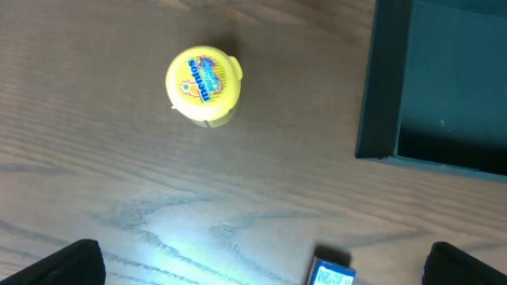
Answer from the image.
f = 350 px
Do I correct left or right to get aligned with the yellow round-lidded tub seen at (204, 71)? Format: JSON Answer: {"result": "left"}
find the forward offset of the yellow round-lidded tub seen at (204, 71) from the fingertips along the approach axis
Answer in m. Format: JSON Answer: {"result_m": 0.184}
